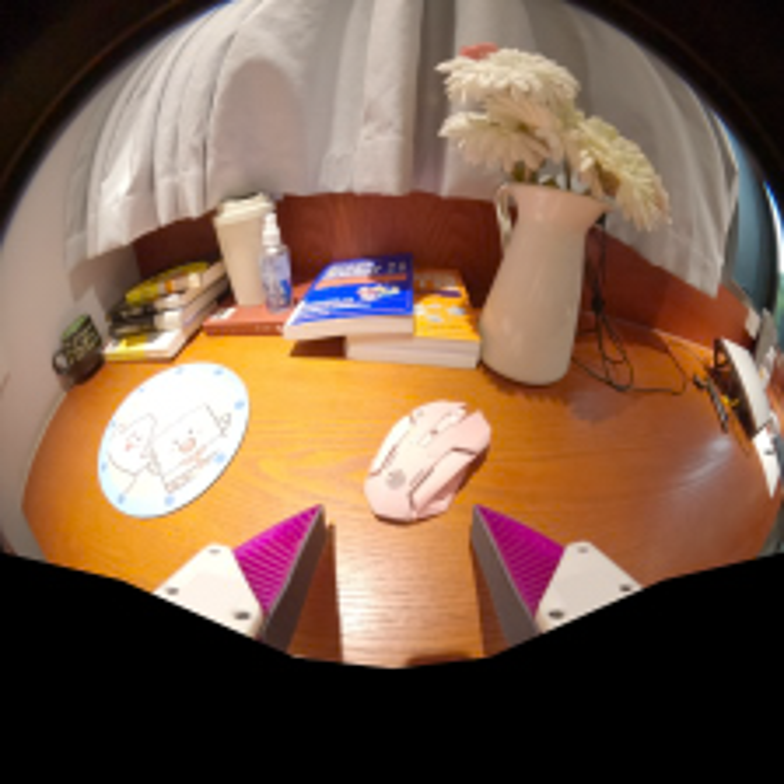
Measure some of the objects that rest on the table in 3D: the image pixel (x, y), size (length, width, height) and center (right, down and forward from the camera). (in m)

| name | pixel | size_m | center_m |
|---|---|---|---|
| pink computer mouse | [421, 463] | [0.112, 0.063, 0.038] | [0.028, 0.052, 0.229] |

